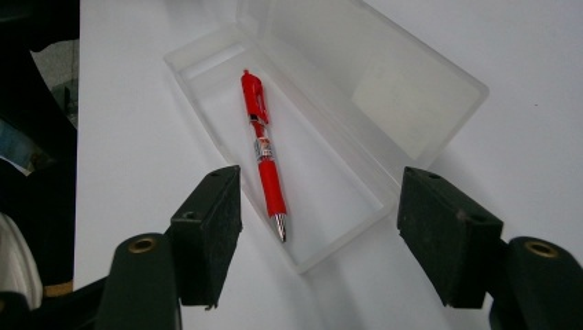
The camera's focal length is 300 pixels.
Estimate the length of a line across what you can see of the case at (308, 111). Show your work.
Real size ≈ 13.8 cm
Endpoints: (233, 162), (416, 39)
Size in pixels = √((416 − 233)² + (162 − 39)²) = 220 px
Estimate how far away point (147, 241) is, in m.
0.068
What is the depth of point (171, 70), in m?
0.260
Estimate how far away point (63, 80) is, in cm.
149.9
